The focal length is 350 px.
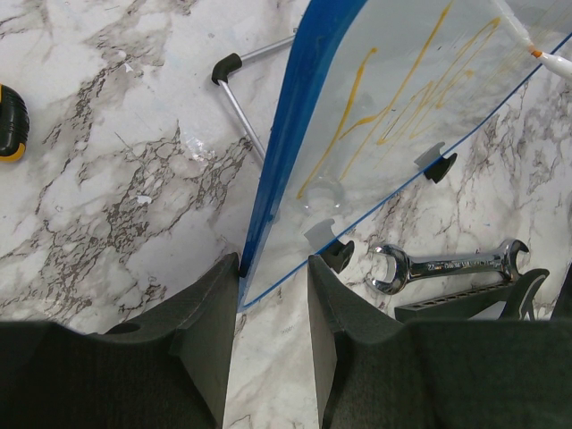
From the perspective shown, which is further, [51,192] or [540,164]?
[540,164]

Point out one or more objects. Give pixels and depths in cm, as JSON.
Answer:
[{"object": "chrome wrench", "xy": [447, 265], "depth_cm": 32.3}]

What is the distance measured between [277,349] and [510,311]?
19.5 cm

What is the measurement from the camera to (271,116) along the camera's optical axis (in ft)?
0.874

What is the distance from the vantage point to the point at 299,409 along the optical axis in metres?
0.250

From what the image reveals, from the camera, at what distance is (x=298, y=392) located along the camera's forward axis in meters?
0.251

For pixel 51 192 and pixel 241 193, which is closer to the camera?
pixel 51 192

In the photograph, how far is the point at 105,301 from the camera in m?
0.204

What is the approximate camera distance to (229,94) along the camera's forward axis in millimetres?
252

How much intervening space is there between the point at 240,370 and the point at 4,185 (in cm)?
17.8

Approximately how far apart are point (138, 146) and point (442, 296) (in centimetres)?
28.7

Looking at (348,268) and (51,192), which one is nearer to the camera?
(51,192)

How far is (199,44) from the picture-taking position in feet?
0.813

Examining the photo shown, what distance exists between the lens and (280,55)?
0.276 m

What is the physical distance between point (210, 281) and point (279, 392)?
0.558 ft

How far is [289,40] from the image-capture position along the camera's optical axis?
28.1cm

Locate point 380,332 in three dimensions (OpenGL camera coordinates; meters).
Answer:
(0.019, -0.023, -0.071)

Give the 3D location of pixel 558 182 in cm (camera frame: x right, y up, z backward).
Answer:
(34.4, 4.6, -44.3)
